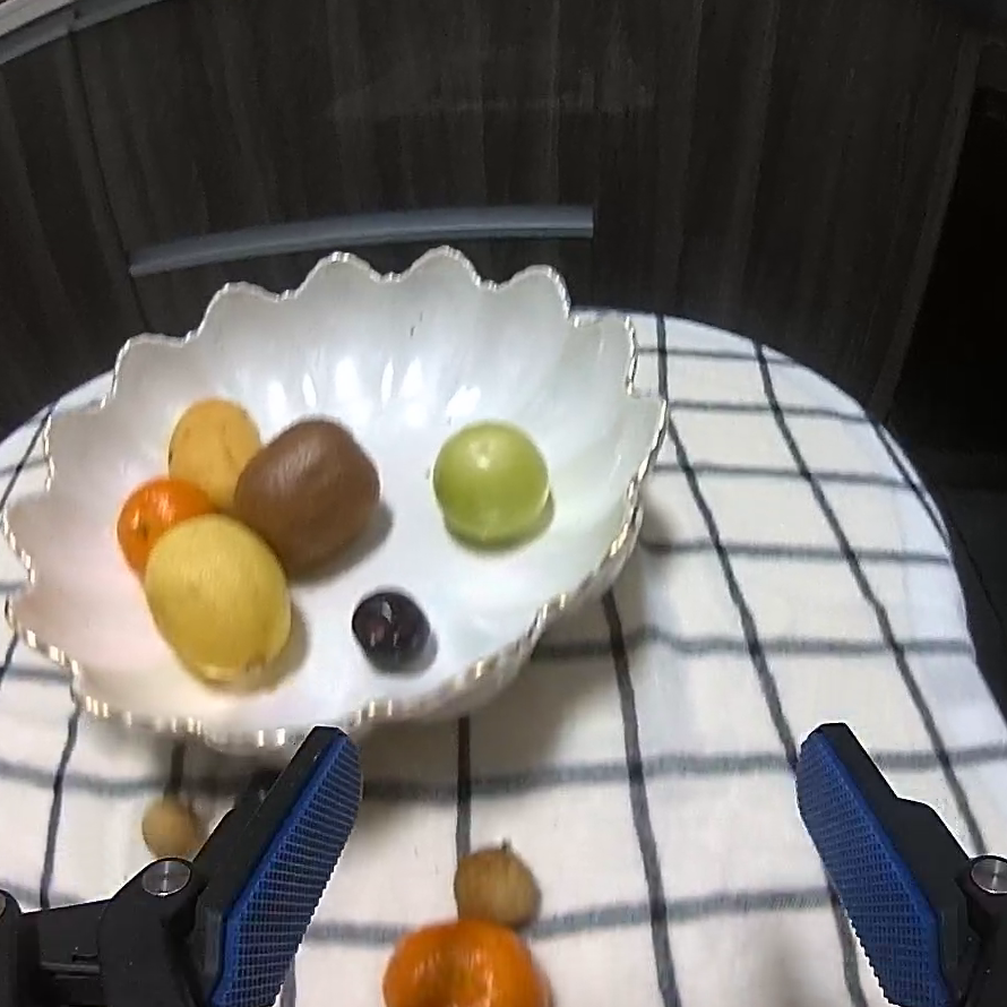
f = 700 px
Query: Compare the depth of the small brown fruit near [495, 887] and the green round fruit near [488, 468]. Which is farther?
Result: Comparing how far the small brown fruit near [495, 887] and the green round fruit near [488, 468] are from the camera, the farther is the green round fruit.
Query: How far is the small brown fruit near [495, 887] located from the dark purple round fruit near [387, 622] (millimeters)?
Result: The straight-line distance between the small brown fruit near [495, 887] and the dark purple round fruit near [387, 622] is 102 millimetres.
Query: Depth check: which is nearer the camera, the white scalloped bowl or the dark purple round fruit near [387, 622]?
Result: Between the dark purple round fruit near [387, 622] and the white scalloped bowl, the nearer to the camera turns out to be the dark purple round fruit.
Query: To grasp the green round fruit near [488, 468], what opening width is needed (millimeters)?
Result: The green round fruit near [488, 468] is roughly 47 millimetres across.
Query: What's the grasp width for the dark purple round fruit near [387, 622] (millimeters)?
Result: To fit around the dark purple round fruit near [387, 622], the fingers should spread 26 millimetres.
